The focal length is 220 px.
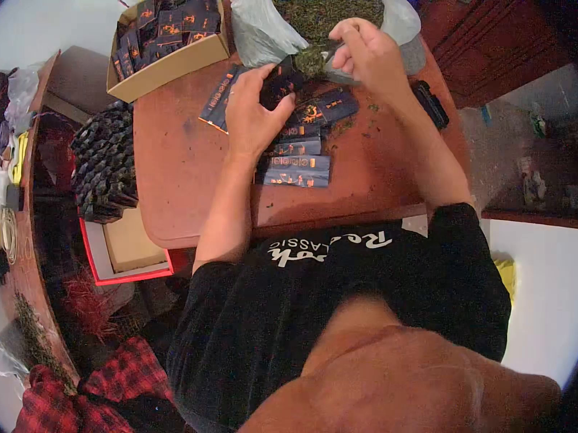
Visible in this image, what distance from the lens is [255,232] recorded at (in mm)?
411

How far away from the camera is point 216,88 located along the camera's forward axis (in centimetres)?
36.6

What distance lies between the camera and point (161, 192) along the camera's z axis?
0.400 metres

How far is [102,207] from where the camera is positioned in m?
0.464

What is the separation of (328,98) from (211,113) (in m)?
0.220

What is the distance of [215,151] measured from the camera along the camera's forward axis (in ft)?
1.264

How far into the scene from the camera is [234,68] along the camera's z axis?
350 mm

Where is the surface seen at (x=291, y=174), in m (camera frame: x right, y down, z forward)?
(0.005, -0.073, 0.376)

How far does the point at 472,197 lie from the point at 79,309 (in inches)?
54.04

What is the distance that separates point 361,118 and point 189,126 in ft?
1.093

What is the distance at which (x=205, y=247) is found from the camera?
355mm

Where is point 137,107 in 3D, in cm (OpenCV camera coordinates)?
(-35.2, -26.1, 38.7)

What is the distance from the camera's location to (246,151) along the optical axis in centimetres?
29.6

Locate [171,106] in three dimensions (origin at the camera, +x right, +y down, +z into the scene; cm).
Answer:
(-24.3, -23.5, 37.9)

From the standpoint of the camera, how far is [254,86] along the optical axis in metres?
0.261
